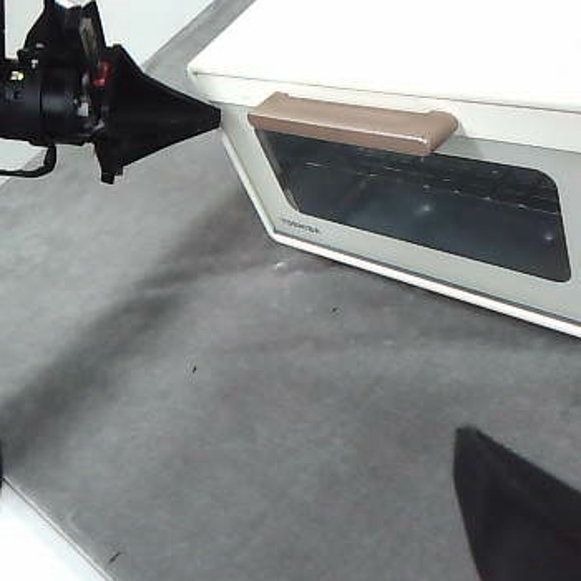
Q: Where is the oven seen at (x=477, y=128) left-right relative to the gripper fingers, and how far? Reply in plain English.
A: Compared with the fingertips, the oven seen at (x=477, y=128) sits off to the side by 0.131 m to the right.
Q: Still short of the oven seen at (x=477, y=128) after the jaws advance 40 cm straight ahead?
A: No
